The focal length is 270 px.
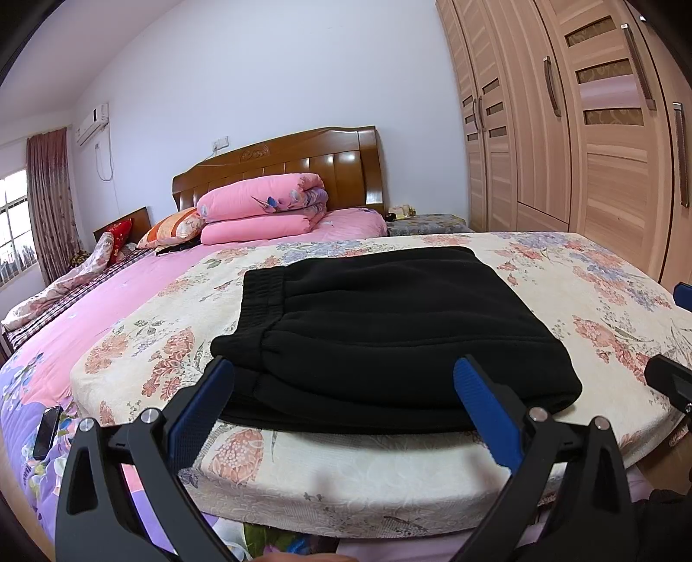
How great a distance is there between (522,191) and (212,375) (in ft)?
3.899

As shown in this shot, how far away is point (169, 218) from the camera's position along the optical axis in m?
1.474

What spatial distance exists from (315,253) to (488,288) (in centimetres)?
41.1

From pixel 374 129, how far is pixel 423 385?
5.908 feet

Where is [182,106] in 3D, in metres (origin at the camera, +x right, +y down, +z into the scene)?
(-1.480, -1.626, 1.693)

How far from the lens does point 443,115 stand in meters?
1.475

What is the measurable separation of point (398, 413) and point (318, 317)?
10.2cm

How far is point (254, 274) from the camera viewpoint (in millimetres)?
294

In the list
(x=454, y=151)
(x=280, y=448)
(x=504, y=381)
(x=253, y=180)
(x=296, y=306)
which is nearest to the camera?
(x=504, y=381)

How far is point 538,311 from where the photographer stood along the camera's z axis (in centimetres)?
27.9

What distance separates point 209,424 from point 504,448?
100 millimetres

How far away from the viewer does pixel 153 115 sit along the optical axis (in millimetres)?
1751

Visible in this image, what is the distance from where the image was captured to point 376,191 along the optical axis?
5.593ft

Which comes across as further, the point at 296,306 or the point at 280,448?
the point at 296,306

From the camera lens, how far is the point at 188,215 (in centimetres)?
144.5

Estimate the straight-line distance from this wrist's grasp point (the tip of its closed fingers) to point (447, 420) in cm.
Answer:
8.9

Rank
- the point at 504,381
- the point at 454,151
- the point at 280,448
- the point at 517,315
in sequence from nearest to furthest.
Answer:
1. the point at 504,381
2. the point at 280,448
3. the point at 517,315
4. the point at 454,151

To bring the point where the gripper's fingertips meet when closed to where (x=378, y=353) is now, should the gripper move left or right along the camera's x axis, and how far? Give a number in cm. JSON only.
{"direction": "right", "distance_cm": 2.2}

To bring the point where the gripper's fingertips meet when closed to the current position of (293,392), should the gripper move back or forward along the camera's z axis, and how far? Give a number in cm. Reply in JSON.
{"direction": "forward", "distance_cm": 3.5}

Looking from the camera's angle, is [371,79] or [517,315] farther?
[371,79]

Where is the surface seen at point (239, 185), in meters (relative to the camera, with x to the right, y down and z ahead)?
(-0.569, -0.536, 1.296)

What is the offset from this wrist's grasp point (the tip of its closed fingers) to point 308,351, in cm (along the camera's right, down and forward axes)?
(-2.4, 0.9, 4.0)

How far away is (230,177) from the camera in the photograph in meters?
1.822

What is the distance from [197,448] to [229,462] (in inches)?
5.41

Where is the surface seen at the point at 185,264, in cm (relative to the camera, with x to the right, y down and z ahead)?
(-76.3, -9.6, 111.9)

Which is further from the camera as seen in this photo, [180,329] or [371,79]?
[371,79]

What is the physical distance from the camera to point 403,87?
143.8 cm
